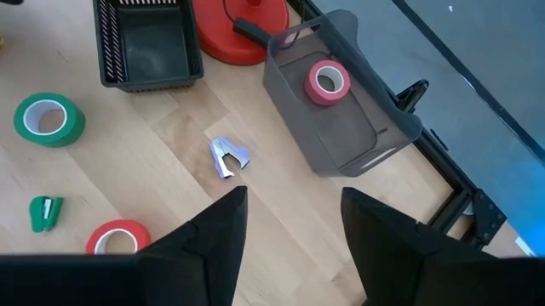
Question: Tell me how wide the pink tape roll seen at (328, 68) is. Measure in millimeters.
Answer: 67

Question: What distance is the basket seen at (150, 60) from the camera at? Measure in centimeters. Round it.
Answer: 38

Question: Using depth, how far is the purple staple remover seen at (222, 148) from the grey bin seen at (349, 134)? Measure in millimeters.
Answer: 191

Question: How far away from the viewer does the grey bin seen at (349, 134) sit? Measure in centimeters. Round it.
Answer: 42

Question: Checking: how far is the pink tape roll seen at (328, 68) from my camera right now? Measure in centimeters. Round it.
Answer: 40

